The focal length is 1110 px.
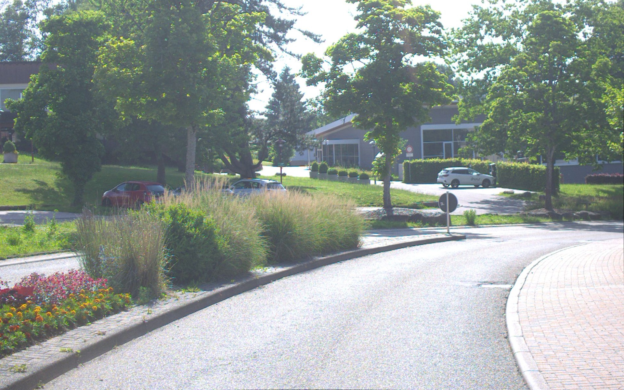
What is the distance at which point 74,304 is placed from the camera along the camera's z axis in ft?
34.7

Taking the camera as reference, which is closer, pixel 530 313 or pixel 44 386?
pixel 44 386

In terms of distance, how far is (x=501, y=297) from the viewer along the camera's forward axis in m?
15.1

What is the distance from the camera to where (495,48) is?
2963 inches

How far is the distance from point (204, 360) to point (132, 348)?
968 millimetres

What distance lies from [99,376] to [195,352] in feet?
4.57

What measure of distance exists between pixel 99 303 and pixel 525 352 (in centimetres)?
424

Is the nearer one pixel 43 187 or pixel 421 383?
pixel 421 383

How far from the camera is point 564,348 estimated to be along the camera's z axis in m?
10.1

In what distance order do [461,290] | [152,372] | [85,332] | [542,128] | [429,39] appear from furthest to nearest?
[542,128]
[429,39]
[461,290]
[85,332]
[152,372]

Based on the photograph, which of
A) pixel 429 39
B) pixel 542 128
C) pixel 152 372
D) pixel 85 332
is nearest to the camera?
pixel 152 372

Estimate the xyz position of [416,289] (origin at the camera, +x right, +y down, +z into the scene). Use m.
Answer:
(1.54, 1.42, 16.10)

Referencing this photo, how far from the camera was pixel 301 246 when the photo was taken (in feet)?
62.6

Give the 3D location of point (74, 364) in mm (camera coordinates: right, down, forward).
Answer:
(-1855, 1362, 8782)

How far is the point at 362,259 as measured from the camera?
22.3 metres

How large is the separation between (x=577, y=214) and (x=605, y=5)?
22044 mm

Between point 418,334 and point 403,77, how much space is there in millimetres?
32541

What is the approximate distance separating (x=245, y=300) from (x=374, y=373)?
18.4 feet

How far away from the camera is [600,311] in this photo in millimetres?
12769

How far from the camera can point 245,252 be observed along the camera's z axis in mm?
15754

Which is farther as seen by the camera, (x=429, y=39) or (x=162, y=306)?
(x=429, y=39)

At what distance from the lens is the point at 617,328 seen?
11.2m

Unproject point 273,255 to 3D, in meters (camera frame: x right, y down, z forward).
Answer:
(-0.54, 0.95, 16.54)
